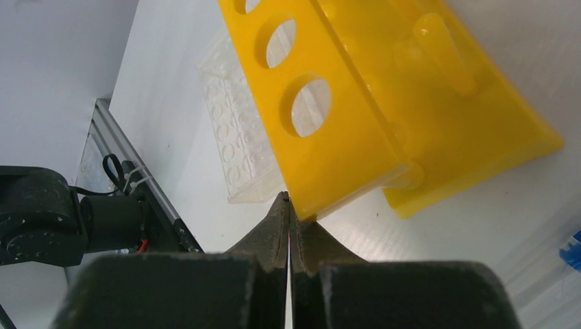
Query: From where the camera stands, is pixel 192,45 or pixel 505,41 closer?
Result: Pixel 505,41 is closer.
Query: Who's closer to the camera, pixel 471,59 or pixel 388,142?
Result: It looks like pixel 388,142 is nearer.
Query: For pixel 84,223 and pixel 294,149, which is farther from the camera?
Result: The more distant is pixel 84,223.
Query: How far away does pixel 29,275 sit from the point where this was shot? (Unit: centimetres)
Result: 52.1 centimeters or so.
